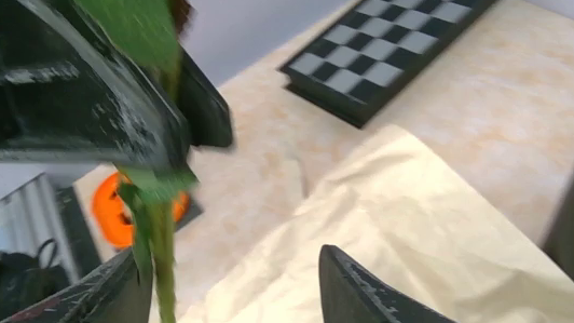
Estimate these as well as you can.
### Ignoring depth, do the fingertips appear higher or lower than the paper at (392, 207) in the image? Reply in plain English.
The fingertips are lower in the image.

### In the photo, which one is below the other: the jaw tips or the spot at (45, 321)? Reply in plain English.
The spot at (45, 321) appears below the jaw tips in the photo.

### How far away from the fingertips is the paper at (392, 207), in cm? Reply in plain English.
Around 36.0cm to the paper at (392, 207).

